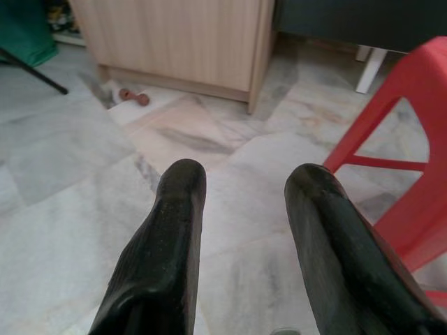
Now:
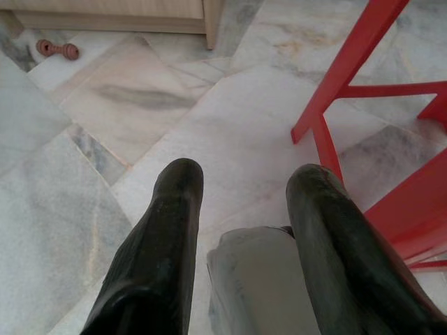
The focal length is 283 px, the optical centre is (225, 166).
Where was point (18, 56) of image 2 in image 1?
[102, 97]
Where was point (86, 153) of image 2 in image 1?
[144, 175]
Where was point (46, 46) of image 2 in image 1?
[126, 93]
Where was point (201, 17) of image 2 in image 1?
[248, 90]
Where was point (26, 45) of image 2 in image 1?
[110, 90]
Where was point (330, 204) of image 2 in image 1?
on the gripper
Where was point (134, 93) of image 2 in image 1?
[187, 137]
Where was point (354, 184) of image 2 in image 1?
hidden
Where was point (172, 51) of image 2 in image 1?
[219, 110]
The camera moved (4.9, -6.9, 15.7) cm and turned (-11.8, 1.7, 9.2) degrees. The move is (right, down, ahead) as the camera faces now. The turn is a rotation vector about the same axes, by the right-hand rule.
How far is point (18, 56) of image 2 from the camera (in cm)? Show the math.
Same point in image 1: (102, 97)
Lens distortion: small
Corrected for the turn = (102, 97) rotated by (11.8, -1.7, -9.2) degrees = (68, 54)
Parallax in x = 68 − 18 = 50 px
Pixels from centre = 68 − 225 = -157 px
Depth = (focal length × move right − pixels from centre × move ahead) / parallax = (283 × 4.9 − (-157) × 15.7) / 50 = (1386.7 − (-2464.9)) / 50 = 3851.6 / 50 = 77.0 cm
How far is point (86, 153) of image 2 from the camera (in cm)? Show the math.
Same point in image 1: (144, 175)
Lens distortion: small
Corrected for the turn = (144, 175) rotated by (11.8, -1.7, -9.2) degrees = (132, 130)
Parallax in x = 132 − 86 = 46 px
Pixels from centre = 132 − 225 = -93 px
Depth = (focal length × move right − pixels from centre × move ahead) / parallax = (283 × 4.9 − (-93) × 15.7) / 46 = (1386.7 − (-1460.1)) / 46 = 2846.8 / 46 = 61.9 cm
